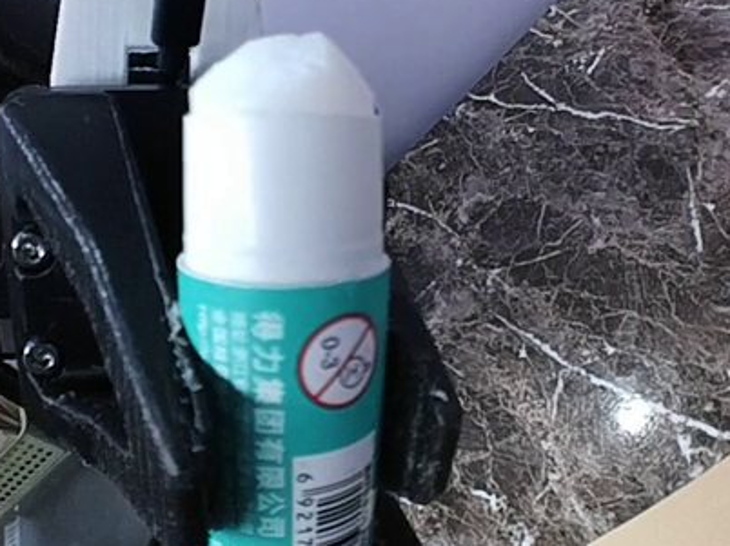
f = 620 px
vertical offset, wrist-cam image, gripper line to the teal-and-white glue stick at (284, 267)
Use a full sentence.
Measured in the wrist cam image, the teal-and-white glue stick's vertical distance from the end effector's aim line is 2.2 inches up.
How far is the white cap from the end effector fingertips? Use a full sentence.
From the fingertips, the distance to the white cap comes to 2.7 inches.
